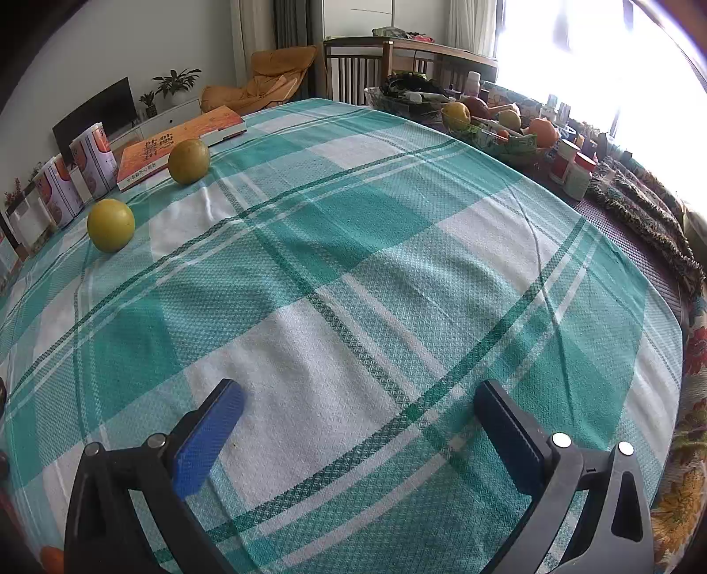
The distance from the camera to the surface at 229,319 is 13.2 centimeters.
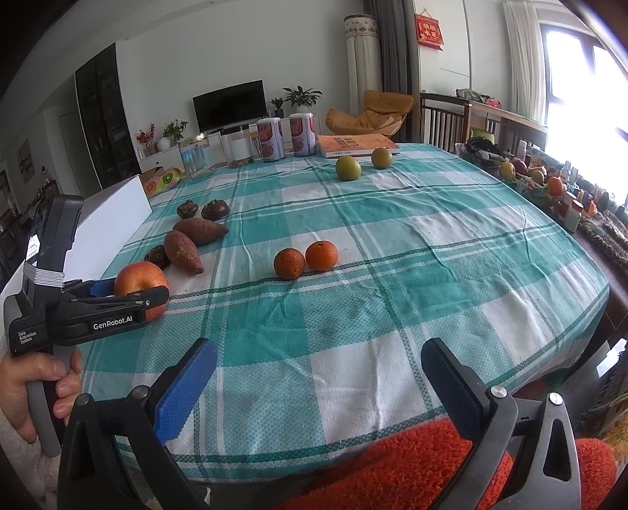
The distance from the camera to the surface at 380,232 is 30.8 centimeters.
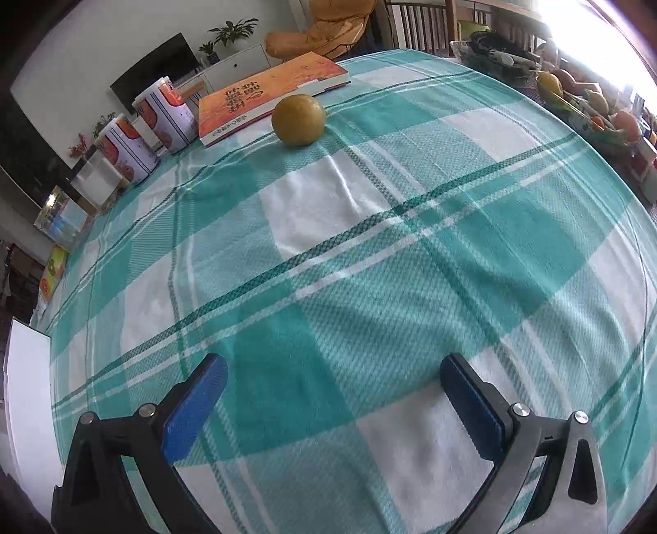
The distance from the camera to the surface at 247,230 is 17.2 centimeters.
